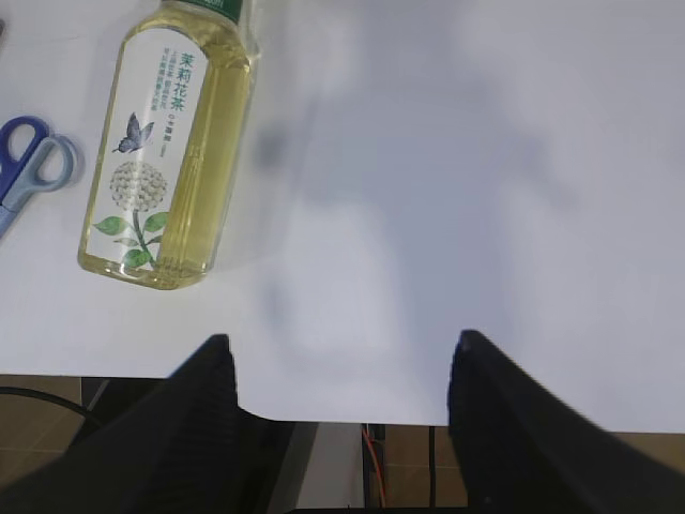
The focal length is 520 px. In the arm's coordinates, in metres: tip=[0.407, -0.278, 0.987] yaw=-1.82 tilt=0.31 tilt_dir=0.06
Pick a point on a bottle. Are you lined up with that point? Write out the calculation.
Bottle: at (161, 193)
Where the gripper would land: (364, 237)
Offset right in the picture: about -0.099 m
Offset up in the picture: about 0.028 m
Picture right, in the arm's axes = (cos(yaw), sin(yaw)) = (cos(-1.82), sin(-1.82)) = (-0.247, -0.969)
Picture up, in the arm's axes = (-sin(yaw), cos(yaw)) = (0.969, -0.247)
Move = offset right * picture right + offset up * picture up = -0.099 * (-0.247, -0.969) + 0.028 * (0.969, -0.247) = (0.052, 0.089) m
Goal = tip + move = (0.407, -0.278) + (0.052, 0.089) = (0.459, -0.189) m
Distance to move = sqrt(0.052^2 + 0.089^2) = 0.103 m
Lined up (within 0.02 m)? 0.103 >= 0.02, so no
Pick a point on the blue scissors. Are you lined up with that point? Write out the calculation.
Blue scissors: at (19, 179)
Where the gripper would land: (364, 237)
Offset right in the picture: about -0.210 m
Offset up in the picture: about 0.033 m
Picture right, in the arm's axes = (cos(yaw), sin(yaw)) = (cos(-1.82), sin(-1.82)) = (-0.247, -0.969)
Picture up, in the arm's axes = (-sin(yaw), cos(yaw)) = (0.969, -0.247)
Move = offset right * picture right + offset up * picture up = -0.210 * (-0.247, -0.969) + 0.033 * (0.969, -0.247) = (0.084, 0.195) m
Goal = tip + move = (0.407, -0.278) + (0.084, 0.195) = (0.491, -0.083) m
Distance to move = sqrt(0.084^2 + 0.195^2) = 0.212 m
Lined up (within 0.02 m)? 0.212 >= 0.02, so no
